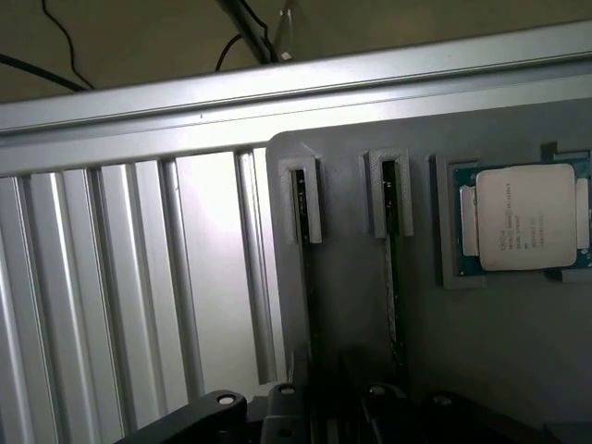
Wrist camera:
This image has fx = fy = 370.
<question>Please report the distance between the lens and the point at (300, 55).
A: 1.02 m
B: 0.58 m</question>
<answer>A</answer>
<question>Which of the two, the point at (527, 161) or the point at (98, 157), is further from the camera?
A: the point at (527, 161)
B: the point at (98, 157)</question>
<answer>B</answer>
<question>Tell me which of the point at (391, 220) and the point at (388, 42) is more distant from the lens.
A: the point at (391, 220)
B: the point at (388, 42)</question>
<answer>B</answer>
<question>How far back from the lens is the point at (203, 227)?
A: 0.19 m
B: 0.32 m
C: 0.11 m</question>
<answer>A</answer>
